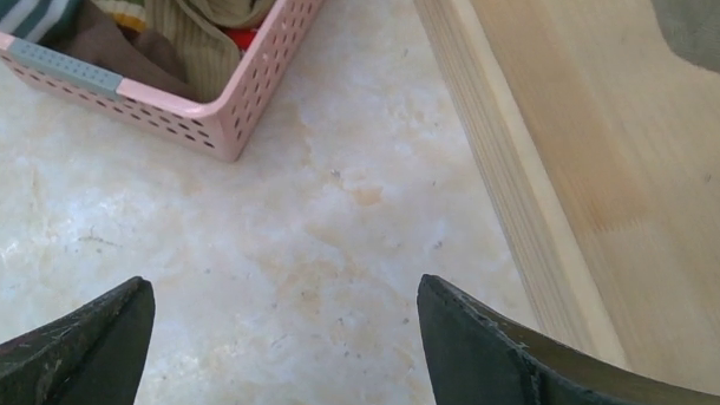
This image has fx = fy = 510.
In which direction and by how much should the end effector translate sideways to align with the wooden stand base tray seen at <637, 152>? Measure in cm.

right by 24.0 cm

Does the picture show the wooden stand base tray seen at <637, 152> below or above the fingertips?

above

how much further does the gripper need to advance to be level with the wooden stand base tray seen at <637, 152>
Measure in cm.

18.0 cm

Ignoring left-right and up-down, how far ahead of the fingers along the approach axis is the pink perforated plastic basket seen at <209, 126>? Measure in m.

0.166 m

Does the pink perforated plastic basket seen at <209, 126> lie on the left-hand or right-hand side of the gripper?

left

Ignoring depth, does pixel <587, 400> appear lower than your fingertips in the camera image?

yes

